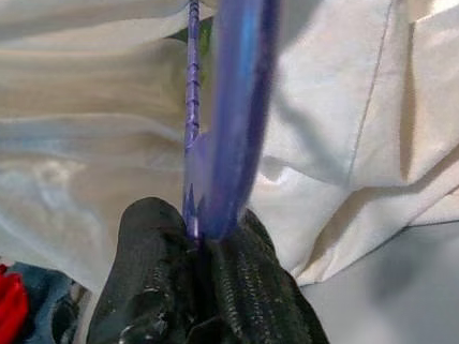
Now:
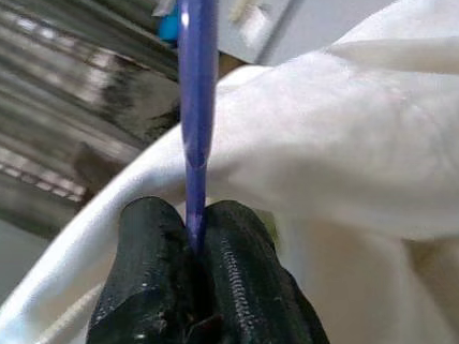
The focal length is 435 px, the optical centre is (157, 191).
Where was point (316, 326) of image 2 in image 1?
on the gripper
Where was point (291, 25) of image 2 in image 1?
out of view
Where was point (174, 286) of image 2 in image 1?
on the gripper
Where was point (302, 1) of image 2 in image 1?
out of view
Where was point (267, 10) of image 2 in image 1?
out of view
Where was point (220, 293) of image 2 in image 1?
on the gripper
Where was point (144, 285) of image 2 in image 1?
on the gripper
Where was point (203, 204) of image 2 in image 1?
on the gripper
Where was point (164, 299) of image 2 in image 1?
on the gripper
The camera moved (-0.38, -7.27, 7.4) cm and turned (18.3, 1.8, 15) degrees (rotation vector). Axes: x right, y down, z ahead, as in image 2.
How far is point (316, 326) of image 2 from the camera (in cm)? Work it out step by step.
Same point in image 1: it moves with the camera, so can't triangulate
Depth ≈ 6.3 cm
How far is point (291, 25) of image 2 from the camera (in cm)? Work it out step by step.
Same point in image 1: out of view, so can't triangulate
Depth ≈ 60.7 cm
